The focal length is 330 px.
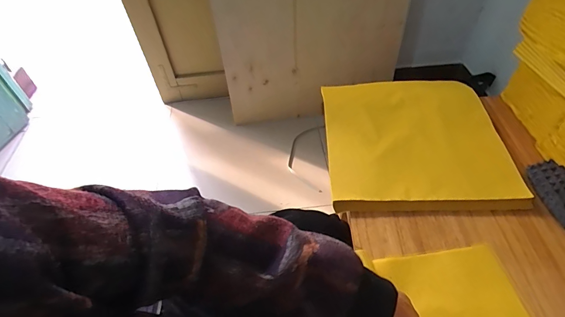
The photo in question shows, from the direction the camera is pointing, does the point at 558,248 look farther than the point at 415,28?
No

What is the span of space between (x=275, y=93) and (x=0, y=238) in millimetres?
1088

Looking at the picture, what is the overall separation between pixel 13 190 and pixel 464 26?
141.2 cm

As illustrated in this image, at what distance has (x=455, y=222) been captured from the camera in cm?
49.4

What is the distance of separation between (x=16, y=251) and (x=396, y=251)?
0.44 metres

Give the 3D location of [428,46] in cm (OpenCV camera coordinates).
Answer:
(54.7, -41.9, 125.5)

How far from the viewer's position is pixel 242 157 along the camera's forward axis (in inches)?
47.67

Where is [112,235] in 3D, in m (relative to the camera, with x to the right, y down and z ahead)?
(-0.121, 0.055, 0.237)

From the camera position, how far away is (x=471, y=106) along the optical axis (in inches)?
24.55

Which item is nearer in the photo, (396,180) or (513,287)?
(513,287)

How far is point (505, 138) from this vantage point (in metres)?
0.59

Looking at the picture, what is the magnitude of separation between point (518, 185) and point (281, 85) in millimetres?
811

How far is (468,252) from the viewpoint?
0.46 metres

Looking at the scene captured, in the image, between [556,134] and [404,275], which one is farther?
[556,134]

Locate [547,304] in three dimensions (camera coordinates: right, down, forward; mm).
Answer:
(333, 184, 421)

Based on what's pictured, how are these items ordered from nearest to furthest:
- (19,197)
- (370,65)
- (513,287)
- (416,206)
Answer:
(19,197)
(513,287)
(416,206)
(370,65)

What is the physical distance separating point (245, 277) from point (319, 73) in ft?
3.19

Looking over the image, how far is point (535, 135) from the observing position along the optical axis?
1.982ft

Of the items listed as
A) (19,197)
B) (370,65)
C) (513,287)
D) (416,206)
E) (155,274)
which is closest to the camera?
(19,197)

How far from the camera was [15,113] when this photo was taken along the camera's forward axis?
120.5 centimetres

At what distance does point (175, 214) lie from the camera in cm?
28.6

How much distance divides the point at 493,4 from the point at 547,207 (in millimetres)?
969

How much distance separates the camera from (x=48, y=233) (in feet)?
0.68
